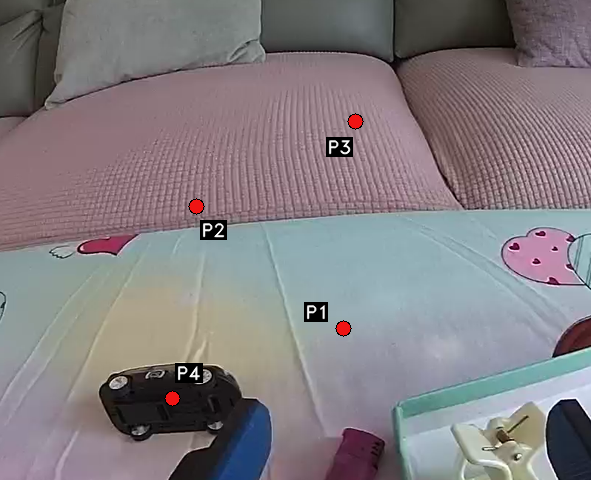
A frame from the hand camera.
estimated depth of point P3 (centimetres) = 48.9
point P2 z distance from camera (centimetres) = 39.7
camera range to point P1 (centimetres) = 24.7
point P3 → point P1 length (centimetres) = 30.3
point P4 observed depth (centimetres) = 19.7
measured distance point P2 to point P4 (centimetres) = 22.5
